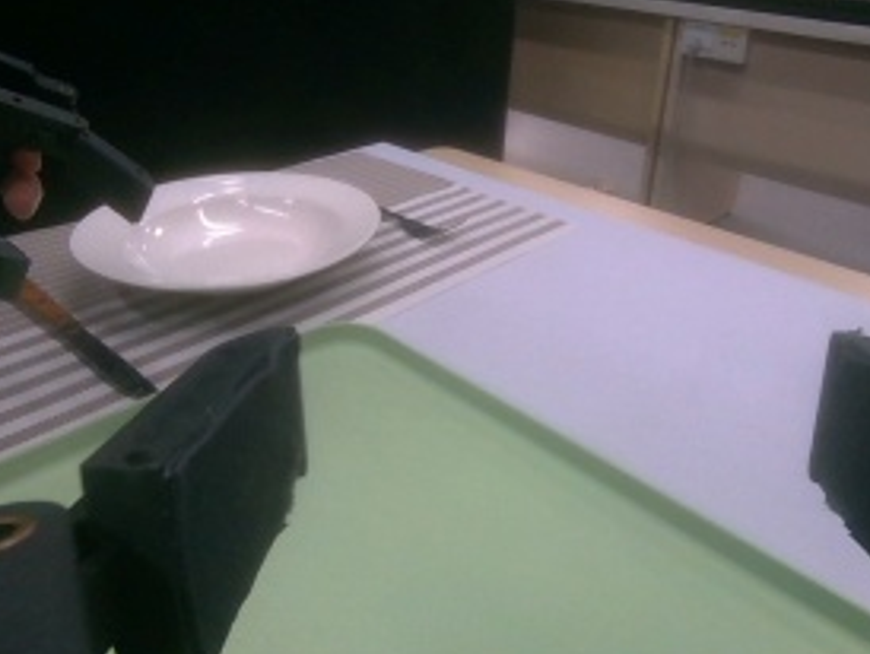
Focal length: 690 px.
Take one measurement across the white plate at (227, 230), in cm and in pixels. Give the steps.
Actual span ≈ 21.0 cm
Edge pixels: (74, 231), (376, 231)
Apparent span = 376 − 74 = 302 px
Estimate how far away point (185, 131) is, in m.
0.728
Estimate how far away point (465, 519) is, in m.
0.310
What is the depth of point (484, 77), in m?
1.008
